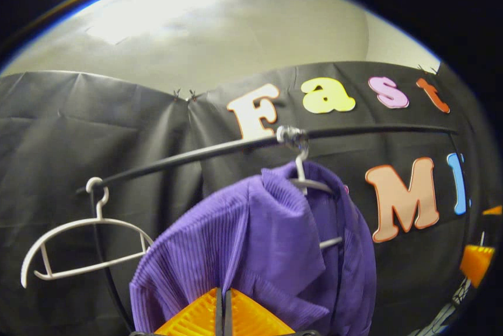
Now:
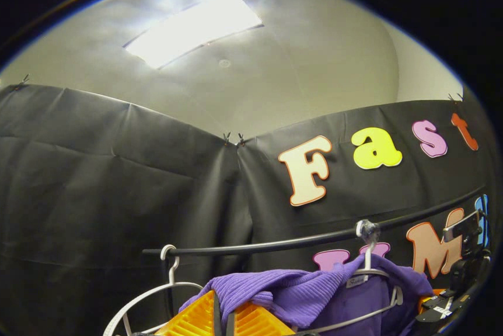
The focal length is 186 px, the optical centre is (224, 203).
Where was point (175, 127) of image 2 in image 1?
[122, 87]
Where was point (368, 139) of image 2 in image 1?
[319, 87]
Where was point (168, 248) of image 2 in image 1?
[95, 180]
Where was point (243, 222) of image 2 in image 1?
[192, 170]
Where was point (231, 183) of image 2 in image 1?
[180, 133]
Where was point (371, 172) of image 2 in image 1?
[321, 116]
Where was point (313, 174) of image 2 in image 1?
[261, 118]
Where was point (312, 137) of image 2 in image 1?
[260, 85]
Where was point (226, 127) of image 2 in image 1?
[177, 86]
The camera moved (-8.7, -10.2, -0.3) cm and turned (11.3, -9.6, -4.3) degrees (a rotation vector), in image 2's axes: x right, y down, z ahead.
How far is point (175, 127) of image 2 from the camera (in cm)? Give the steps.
Same point in image 1: (122, 87)
Lens distortion: too large to triangulate
Depth by eye: about 77.6 cm
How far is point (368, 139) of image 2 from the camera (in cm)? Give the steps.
Same point in image 1: (319, 87)
Lens distortion: too large to triangulate
Depth by eye: about 61.2 cm
